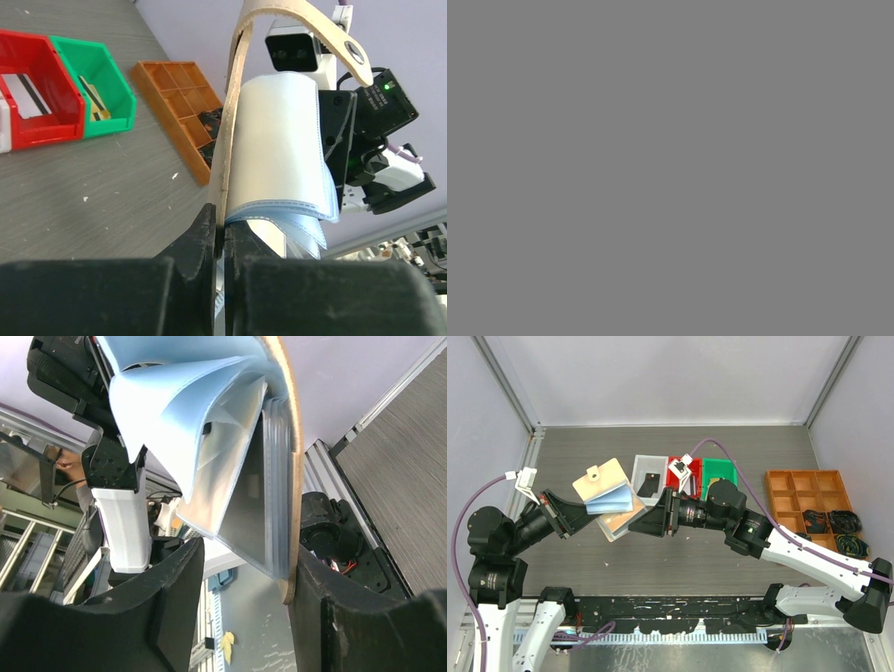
the sleeves near (186, 427) offset from gripper (L/R):
left by 2cm
viewer distance to the sleeves near (186, 427):
10cm
